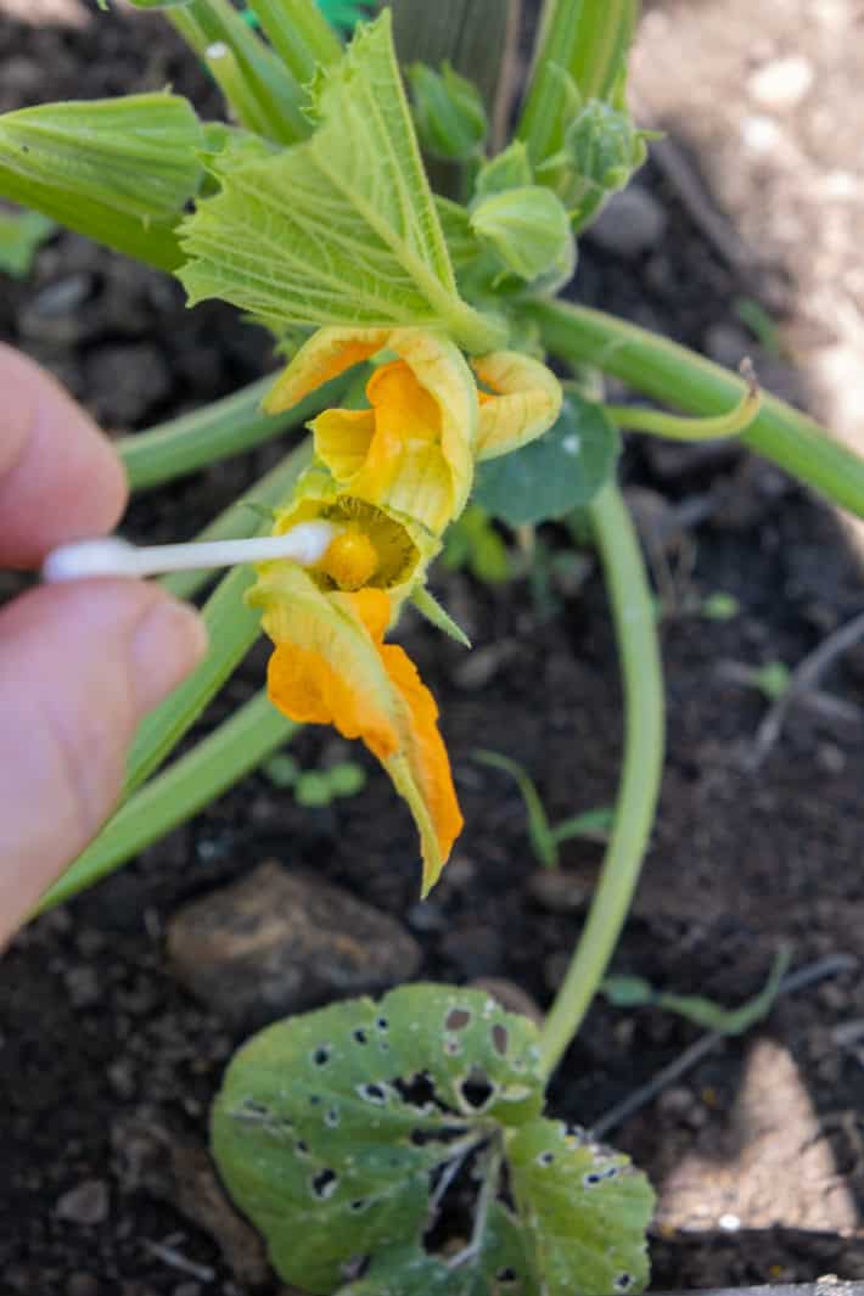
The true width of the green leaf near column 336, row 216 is 6.8 centimeters.
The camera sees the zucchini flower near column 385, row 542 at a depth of 44.8 centimeters.
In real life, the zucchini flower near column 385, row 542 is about 12.0 centimeters long.
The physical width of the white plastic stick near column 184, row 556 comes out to 0.4 centimeters.
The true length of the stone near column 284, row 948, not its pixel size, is 7.3 centimeters.
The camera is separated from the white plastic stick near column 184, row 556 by 39.4 centimeters.
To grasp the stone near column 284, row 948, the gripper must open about 4.4 centimeters.
